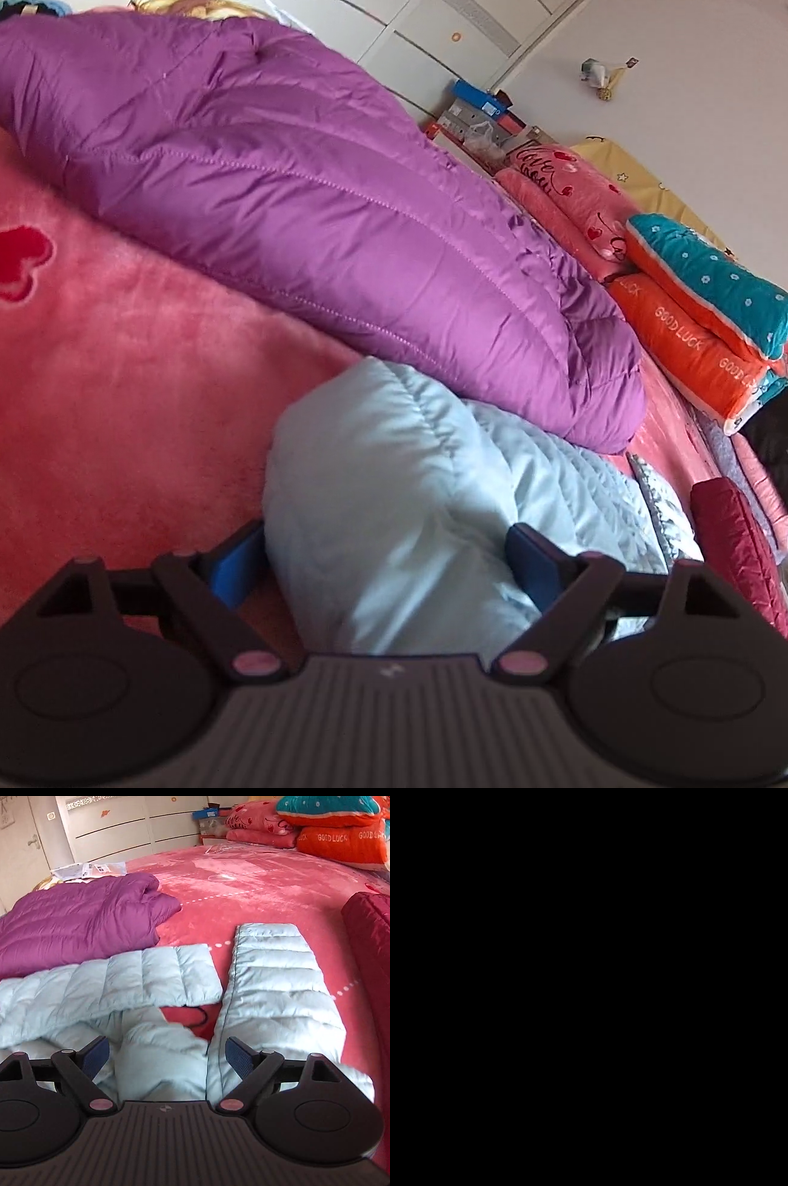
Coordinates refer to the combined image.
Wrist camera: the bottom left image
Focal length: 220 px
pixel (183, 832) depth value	1956 millimeters
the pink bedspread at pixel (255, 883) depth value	528 millimeters
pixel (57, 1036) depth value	203 millimeters
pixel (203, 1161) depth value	39 millimeters
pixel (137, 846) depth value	1854 millimeters
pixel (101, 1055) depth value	107 millimeters
